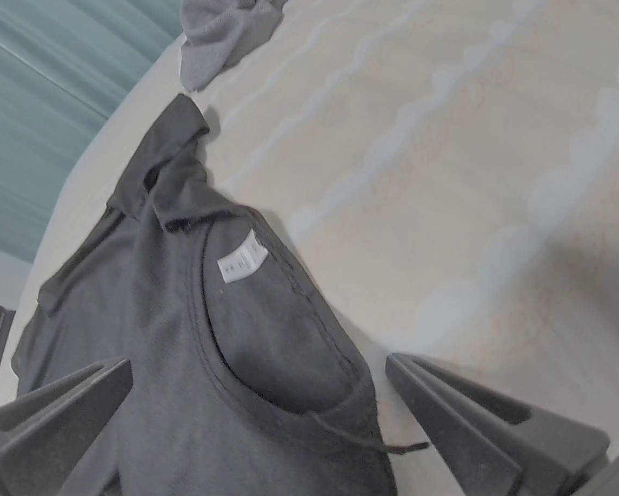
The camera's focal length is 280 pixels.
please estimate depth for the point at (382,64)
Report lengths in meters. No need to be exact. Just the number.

0.16

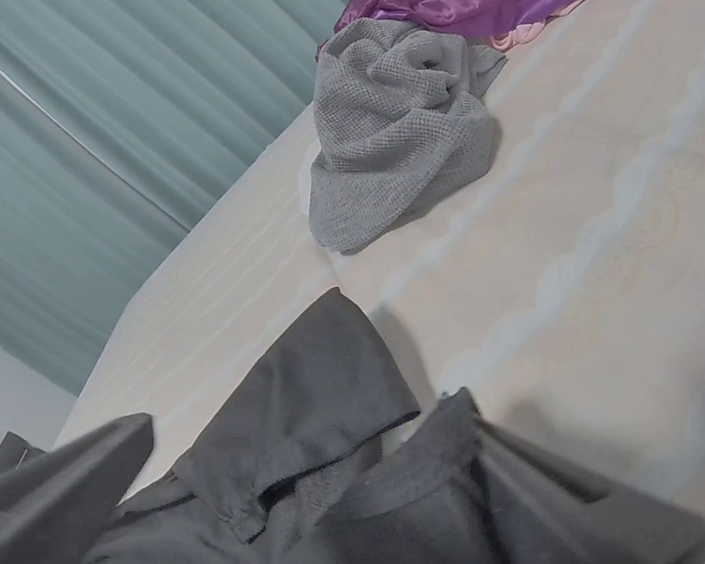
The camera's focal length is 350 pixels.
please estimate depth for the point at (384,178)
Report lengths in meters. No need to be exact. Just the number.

0.23

